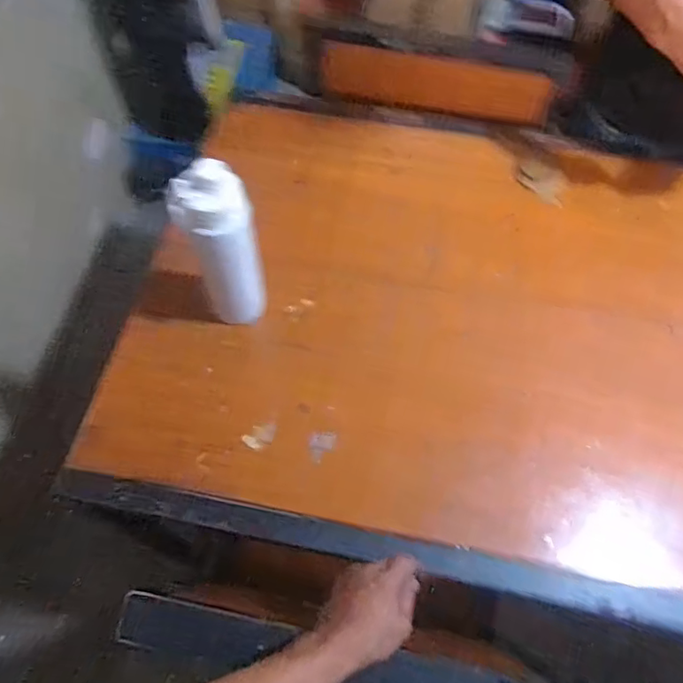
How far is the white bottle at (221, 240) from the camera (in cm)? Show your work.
Opposite edges: (190, 165), (258, 320)
Physical size ≈ 22.2 cm
Size in the image = sqrt((258 - 190)^2 + (320 - 165)^2) = 169 px
Focal length ≈ 570 px
Distance from the camera = focal length * physical size / size in the image = 570 * 22.2 / 169 = 74.9 cm
